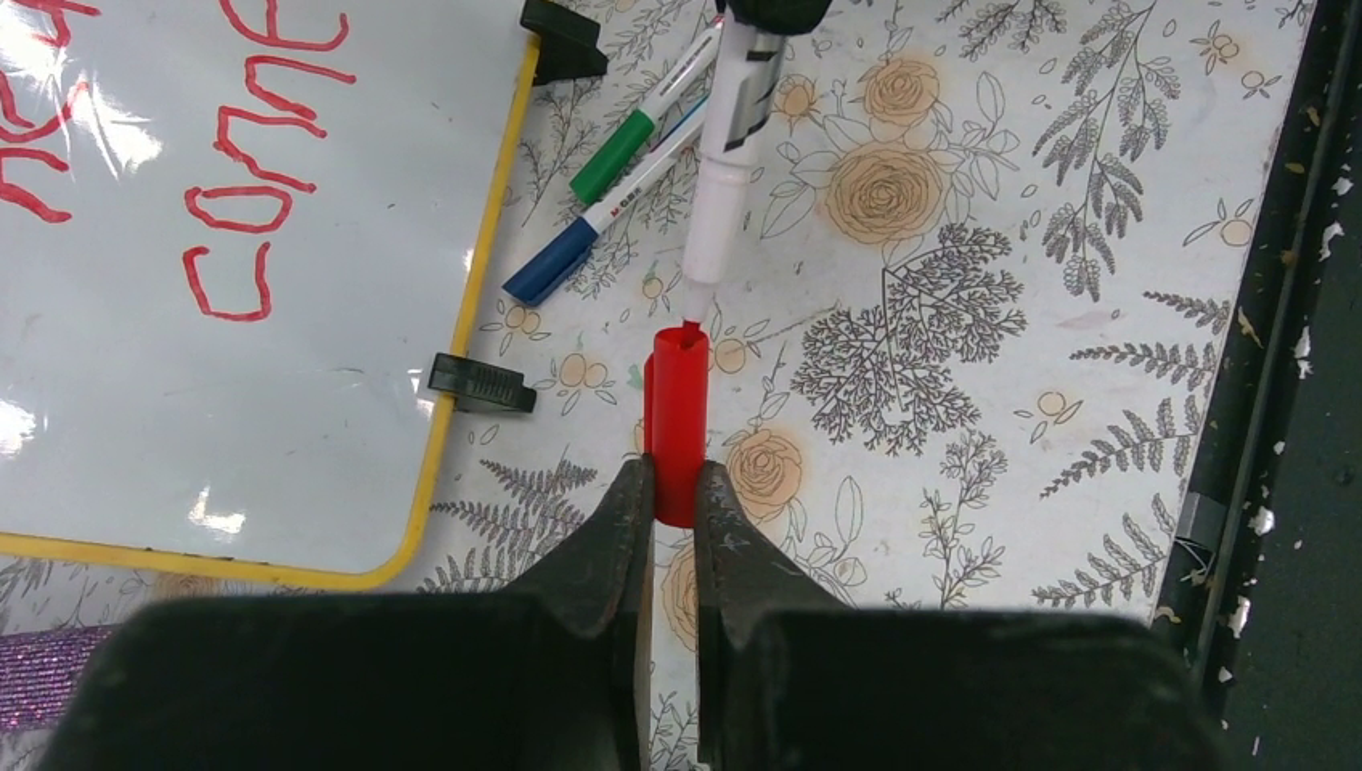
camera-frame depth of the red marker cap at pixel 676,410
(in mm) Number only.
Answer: 133
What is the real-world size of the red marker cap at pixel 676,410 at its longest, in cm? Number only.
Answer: 4
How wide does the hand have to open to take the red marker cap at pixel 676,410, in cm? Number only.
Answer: 1
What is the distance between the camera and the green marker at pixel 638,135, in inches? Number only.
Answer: 11
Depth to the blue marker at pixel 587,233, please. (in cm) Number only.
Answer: 27
